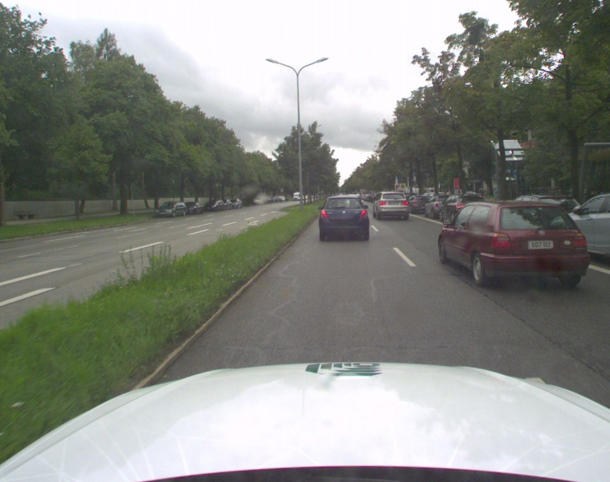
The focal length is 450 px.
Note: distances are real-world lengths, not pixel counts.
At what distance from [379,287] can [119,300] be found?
3.95 m

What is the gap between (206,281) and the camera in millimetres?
6447

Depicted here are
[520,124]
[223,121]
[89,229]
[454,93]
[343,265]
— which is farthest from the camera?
[223,121]

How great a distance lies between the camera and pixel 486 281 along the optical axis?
6967 millimetres

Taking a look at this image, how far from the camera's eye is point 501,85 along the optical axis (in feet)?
56.3

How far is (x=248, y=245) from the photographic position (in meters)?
10.1

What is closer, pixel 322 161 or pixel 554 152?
pixel 554 152

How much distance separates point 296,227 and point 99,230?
15298 millimetres

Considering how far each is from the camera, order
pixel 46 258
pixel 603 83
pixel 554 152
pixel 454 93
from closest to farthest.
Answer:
pixel 46 258
pixel 603 83
pixel 454 93
pixel 554 152

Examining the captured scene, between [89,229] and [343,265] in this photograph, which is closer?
[343,265]

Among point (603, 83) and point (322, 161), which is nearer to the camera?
point (603, 83)

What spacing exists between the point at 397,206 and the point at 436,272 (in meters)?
16.6

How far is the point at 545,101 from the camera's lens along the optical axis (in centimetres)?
1532

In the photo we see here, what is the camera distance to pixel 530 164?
4164 cm

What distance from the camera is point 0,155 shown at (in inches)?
1636

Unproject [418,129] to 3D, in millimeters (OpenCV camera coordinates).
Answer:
(9762, -9454, 37427)

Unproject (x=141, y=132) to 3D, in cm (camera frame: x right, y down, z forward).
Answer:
(-1384, -923, 3906)

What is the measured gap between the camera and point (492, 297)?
646 centimetres

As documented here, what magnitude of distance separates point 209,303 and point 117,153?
4044 centimetres

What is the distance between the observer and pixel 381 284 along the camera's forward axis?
7676 mm

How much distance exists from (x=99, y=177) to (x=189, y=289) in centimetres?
3248

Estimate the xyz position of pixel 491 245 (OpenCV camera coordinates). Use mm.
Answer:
(2803, 65, 6645)

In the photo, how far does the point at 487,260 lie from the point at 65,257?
37.2ft
